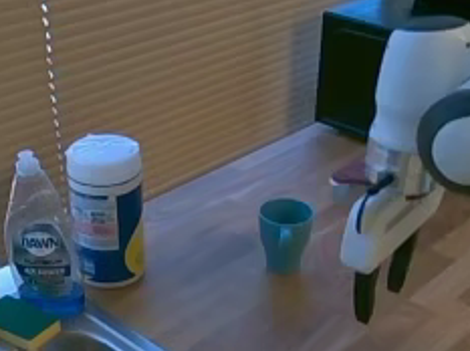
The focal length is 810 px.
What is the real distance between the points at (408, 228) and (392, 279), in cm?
10.8
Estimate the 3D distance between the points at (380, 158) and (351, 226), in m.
0.081
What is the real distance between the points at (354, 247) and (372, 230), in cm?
2.9
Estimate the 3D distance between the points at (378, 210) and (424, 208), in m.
0.135
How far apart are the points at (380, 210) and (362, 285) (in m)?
0.120
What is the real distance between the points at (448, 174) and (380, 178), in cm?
13.0
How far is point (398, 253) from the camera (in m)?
1.000
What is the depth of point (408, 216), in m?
0.918
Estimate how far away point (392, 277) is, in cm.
101.9
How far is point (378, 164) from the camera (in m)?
0.876
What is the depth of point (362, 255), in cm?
86.4
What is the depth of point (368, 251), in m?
0.859
